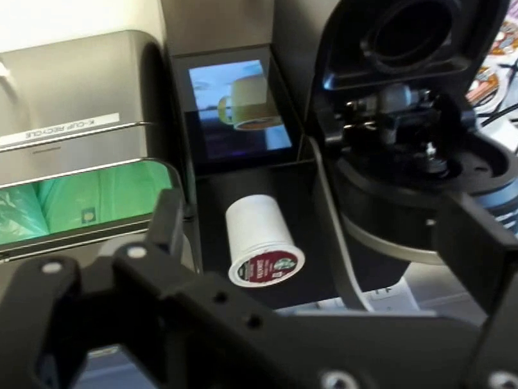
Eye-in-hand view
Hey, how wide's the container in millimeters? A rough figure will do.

41 mm.

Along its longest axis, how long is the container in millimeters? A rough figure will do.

62 mm.

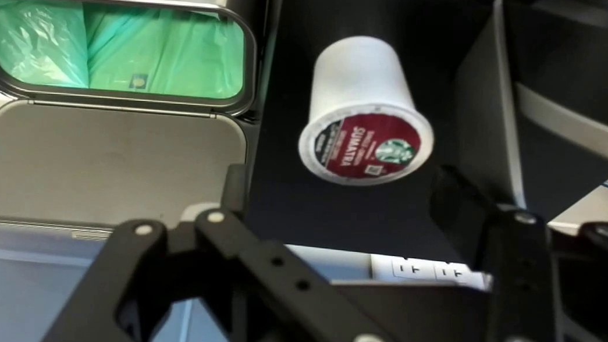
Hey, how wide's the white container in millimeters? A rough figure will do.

45 mm.

